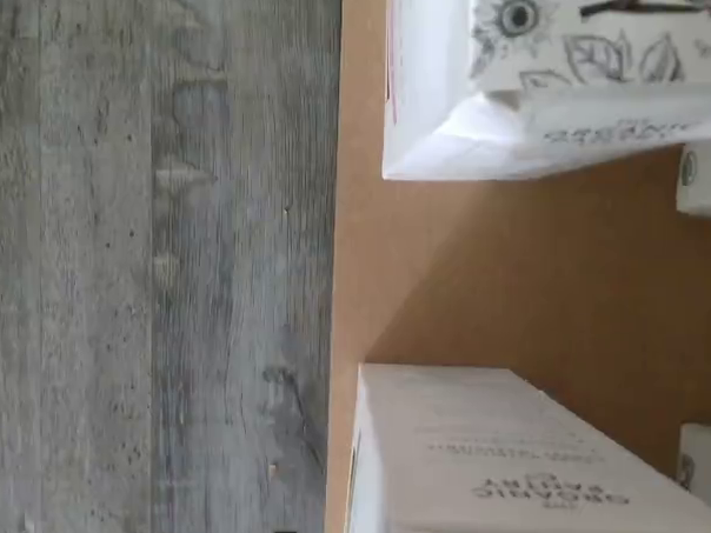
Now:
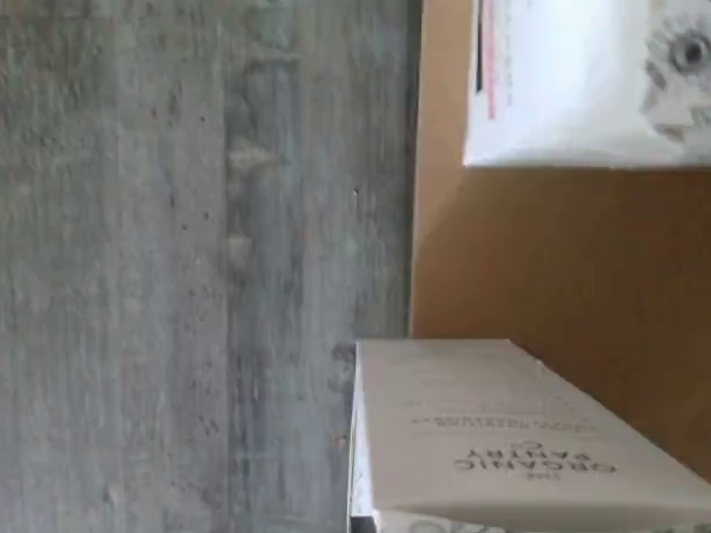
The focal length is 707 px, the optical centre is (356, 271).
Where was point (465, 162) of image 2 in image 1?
[384, 175]
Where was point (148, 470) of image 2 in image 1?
[67, 498]
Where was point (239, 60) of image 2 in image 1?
[168, 79]
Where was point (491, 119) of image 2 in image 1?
[395, 124]
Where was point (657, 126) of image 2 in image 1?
[489, 91]
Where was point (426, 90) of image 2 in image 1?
[345, 104]
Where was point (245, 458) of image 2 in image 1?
[169, 485]
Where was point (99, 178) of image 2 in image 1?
[22, 194]
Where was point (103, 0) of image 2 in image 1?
[30, 18]
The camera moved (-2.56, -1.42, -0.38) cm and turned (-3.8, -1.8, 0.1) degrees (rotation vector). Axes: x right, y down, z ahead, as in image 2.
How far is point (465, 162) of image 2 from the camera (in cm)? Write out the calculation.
In image 1: (384, 175)
Lens distortion: small
Corrected for the turn = (384, 175) rotated by (3.8, 1.8, -0.1) degrees = (407, 126)
Parallax in x = 407 - 465 = -58 px
Pixels from centre = 407 - 356 = 51 px
Depth = (focal length · move right - pixels from centre · move ahead) / parallax = (707 · (-2.56) - 51 · (-0.38)) / (-58) = (-1809.92 - (-19.38)) / (-58) = -1790.54 / (-58) = 30.9 cm
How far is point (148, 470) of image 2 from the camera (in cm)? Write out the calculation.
In image 1: (67, 498)
Lens distortion: small
Corrected for the turn = (67, 498) rotated by (3.8, 1.8, -0.1) degrees = (98, 445)
Parallax in x = 98 - 148 = -50 px
Pixels from centre = 98 - 356 = -258 px
Depth = (focal length · move right - pixels from centre · move ahead) / parallax = (707 · (-2.56) - (-258) · (-0.38)) / (-50) = (-1809.92 - 98.04) / (-50) = -1907.96 / (-50) = 38.2 cm
